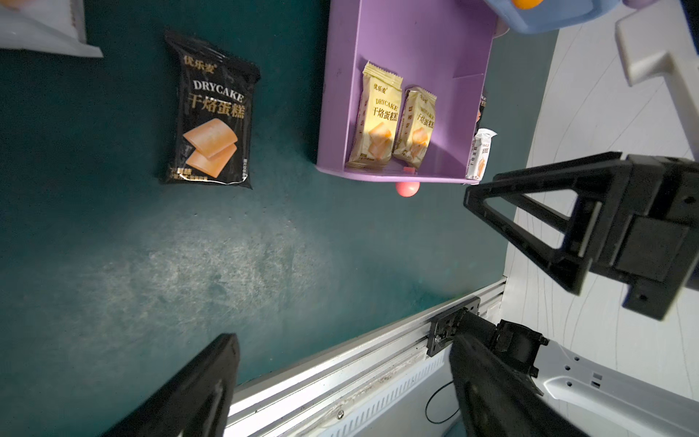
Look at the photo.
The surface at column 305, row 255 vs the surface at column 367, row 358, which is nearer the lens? surface at column 305, row 255
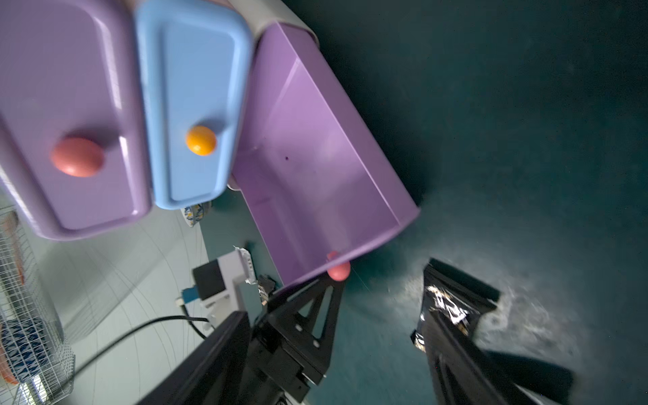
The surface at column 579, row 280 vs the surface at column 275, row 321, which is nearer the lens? surface at column 579, row 280
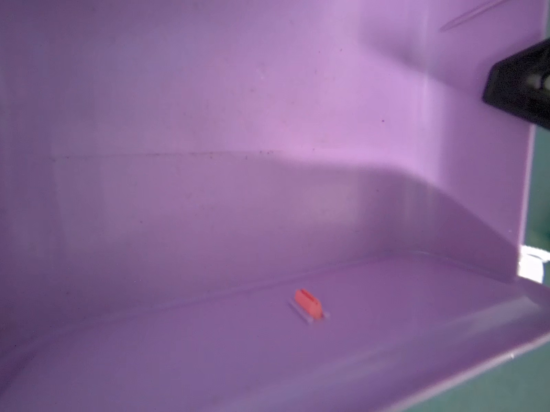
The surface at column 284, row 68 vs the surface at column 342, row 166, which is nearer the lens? surface at column 284, row 68
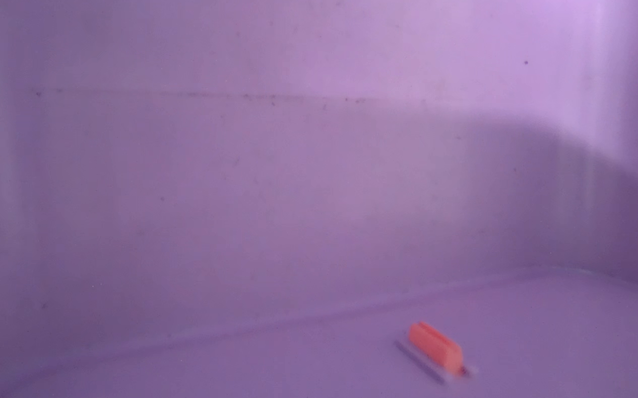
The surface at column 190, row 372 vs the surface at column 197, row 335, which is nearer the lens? surface at column 190, row 372
